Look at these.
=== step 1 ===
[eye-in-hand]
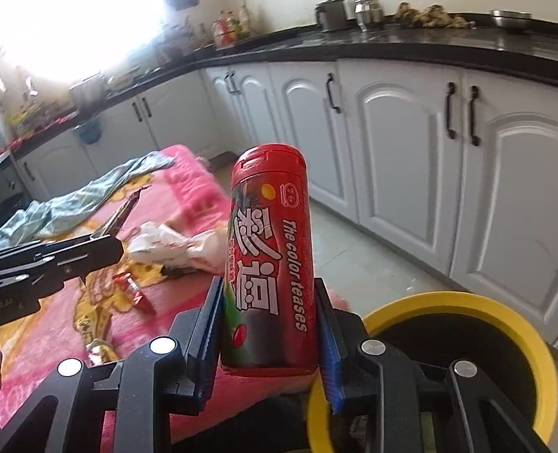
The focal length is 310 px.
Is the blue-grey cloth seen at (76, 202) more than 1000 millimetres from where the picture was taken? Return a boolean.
False
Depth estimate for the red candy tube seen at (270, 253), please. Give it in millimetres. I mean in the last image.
106 millimetres or so.
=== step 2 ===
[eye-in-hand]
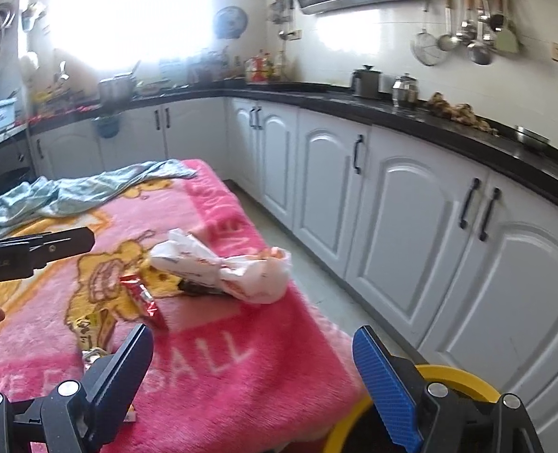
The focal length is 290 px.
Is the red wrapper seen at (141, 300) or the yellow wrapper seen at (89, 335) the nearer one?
The yellow wrapper is the nearer one.
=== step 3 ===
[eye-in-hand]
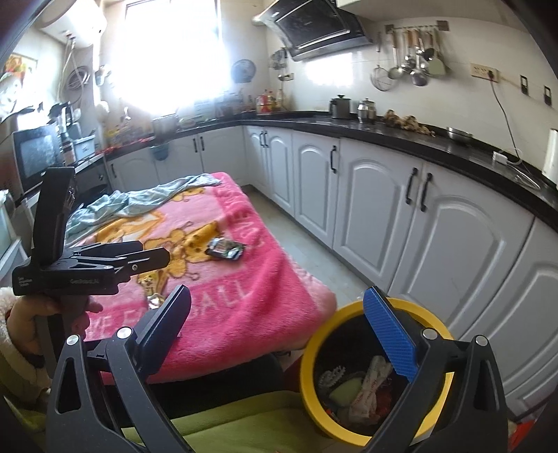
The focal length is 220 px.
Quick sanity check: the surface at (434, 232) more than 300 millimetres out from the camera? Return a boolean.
True
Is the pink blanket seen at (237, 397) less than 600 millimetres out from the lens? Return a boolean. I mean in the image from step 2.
True
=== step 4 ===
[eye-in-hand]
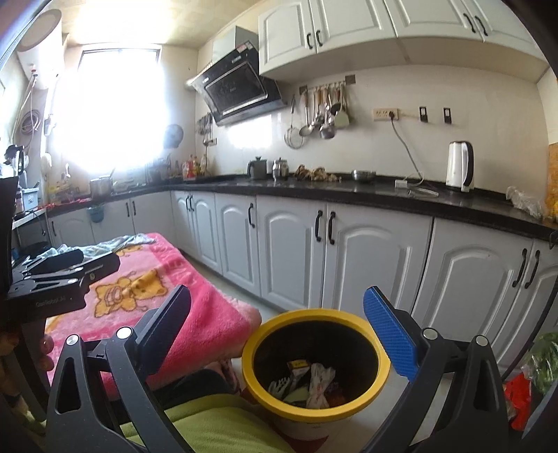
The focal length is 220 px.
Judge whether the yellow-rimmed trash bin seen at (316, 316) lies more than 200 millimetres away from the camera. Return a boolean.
True
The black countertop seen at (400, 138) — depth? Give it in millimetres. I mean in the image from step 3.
549 millimetres from the camera.
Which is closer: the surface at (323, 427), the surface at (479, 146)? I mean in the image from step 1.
The surface at (323, 427) is nearer the lens.
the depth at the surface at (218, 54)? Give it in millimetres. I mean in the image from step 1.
The depth is 1469 millimetres.
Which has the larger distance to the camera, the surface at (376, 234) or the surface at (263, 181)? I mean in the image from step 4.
The surface at (263, 181) sits farther back.
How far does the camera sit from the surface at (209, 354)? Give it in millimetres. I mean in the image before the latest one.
Depth: 239 millimetres.
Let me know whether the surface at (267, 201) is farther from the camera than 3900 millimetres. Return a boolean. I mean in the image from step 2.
False
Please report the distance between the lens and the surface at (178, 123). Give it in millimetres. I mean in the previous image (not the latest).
The depth is 1759 millimetres.
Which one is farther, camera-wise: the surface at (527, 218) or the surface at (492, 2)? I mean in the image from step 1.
The surface at (492, 2) sits farther back.
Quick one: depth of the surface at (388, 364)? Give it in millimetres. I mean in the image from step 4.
Maybe 276 millimetres.
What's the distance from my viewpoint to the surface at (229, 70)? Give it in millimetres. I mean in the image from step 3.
It's about 1857 millimetres away.
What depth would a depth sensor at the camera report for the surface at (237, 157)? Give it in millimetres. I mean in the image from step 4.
It's roughly 1952 millimetres from the lens.
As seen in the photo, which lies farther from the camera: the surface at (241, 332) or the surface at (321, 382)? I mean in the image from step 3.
The surface at (321, 382) is deeper.
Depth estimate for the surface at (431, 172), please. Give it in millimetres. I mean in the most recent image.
897 millimetres or so.
